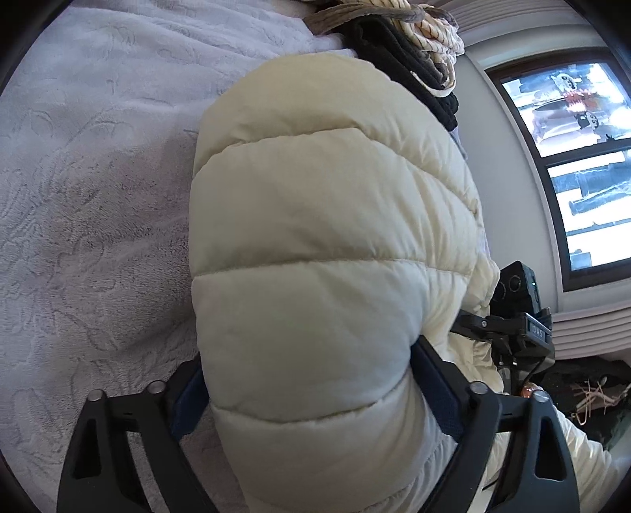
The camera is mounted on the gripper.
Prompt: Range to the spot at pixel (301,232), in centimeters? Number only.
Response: 6.9

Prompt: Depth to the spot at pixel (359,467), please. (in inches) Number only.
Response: 2.9

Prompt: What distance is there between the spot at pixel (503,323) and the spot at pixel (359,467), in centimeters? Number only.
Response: 15.7

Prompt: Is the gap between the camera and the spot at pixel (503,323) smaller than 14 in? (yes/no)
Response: yes

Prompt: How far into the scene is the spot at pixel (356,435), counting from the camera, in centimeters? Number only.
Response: 7.4

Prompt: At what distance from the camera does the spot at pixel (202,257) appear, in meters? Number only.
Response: 0.076

